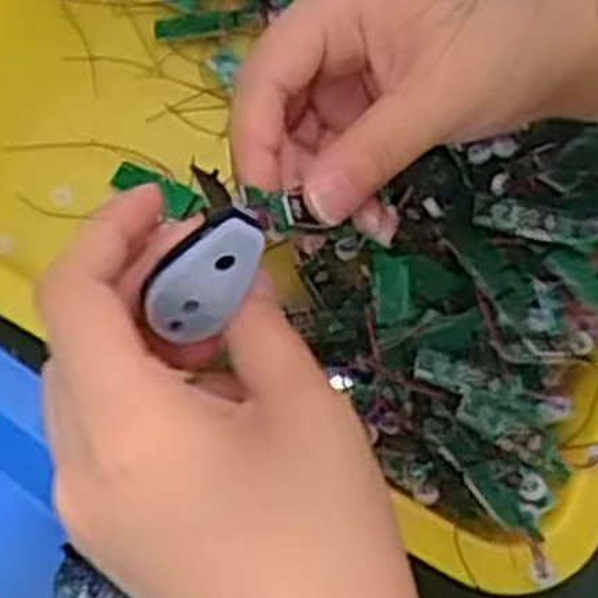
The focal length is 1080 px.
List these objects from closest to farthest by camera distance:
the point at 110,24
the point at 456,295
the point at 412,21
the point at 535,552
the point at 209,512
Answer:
the point at 209,512, the point at 412,21, the point at 535,552, the point at 456,295, the point at 110,24

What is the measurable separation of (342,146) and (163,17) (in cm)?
16.8

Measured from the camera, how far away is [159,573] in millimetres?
238

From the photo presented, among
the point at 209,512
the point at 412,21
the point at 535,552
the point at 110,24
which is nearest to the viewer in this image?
the point at 209,512

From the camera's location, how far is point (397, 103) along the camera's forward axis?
299 millimetres

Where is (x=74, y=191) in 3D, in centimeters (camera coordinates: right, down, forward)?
(-8.4, -4.0, 40.1)

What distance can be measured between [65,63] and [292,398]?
0.724ft

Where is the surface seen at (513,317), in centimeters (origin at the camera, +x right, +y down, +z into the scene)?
(7.3, 0.6, 37.5)

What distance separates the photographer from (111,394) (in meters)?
0.232

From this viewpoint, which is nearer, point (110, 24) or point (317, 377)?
point (317, 377)

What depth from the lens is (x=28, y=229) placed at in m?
0.395

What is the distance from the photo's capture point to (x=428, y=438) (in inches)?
14.87

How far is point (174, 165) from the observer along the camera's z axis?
40.7cm

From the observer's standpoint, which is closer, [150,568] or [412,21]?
[150,568]

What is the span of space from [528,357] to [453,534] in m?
0.067

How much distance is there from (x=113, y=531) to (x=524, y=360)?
183 millimetres

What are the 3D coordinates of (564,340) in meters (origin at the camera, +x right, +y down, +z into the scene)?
(0.092, 0.014, 0.385)

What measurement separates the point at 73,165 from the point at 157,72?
51 mm

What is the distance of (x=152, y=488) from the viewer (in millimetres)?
229

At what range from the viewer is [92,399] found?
234 millimetres

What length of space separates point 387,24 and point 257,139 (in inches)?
2.08

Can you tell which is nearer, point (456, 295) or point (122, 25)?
point (456, 295)

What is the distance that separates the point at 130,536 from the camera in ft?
0.776
